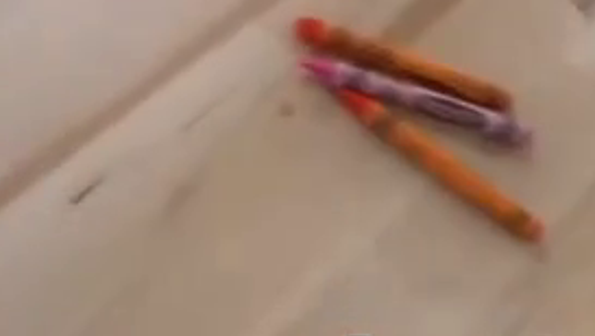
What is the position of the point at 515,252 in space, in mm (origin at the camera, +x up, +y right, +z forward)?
(-32, 83, 259)

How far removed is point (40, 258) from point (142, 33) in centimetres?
8.4

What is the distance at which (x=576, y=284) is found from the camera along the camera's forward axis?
25.9cm

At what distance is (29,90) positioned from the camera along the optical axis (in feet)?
0.81

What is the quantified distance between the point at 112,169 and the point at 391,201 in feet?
0.32

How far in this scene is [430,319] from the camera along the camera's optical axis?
246 mm

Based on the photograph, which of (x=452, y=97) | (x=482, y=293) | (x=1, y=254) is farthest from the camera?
(x=452, y=97)

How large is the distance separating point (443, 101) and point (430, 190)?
3.5 cm

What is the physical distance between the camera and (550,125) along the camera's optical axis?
0.28 m

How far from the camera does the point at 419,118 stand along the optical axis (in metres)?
0.27

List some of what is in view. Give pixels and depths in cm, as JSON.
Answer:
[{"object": "crayons", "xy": [421, 99], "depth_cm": 26.7}]

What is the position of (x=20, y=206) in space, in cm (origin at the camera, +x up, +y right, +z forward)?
(-1.3, -8.6, 23.7)

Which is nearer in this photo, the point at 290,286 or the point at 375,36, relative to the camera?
the point at 290,286

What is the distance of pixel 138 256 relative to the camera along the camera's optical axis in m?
0.24

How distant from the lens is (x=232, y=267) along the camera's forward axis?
0.24 m

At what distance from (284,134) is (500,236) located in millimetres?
89

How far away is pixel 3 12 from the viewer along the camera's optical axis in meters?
0.26

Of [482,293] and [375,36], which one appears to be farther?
[375,36]
